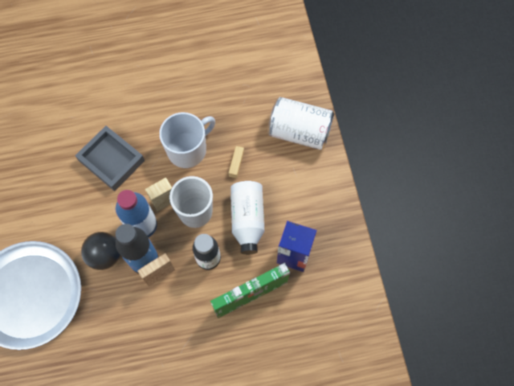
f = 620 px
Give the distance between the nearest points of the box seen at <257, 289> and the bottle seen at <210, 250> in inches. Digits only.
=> 2.5
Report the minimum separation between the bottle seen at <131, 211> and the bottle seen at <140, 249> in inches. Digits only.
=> 0.5
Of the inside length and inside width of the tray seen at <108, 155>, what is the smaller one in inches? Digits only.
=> 2.5
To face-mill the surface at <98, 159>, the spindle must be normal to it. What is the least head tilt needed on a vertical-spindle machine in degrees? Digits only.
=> 0
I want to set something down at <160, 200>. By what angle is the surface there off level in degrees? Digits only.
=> 90
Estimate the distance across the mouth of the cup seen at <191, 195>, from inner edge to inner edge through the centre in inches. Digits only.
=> 2.6
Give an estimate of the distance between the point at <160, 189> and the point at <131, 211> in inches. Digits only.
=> 3.5
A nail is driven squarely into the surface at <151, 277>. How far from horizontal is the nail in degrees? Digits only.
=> 1
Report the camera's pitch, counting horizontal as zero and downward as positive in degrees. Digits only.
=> 70
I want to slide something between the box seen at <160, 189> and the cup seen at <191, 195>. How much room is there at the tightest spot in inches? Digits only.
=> 0.3
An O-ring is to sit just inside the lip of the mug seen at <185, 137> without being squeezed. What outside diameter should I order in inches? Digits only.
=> 3.0
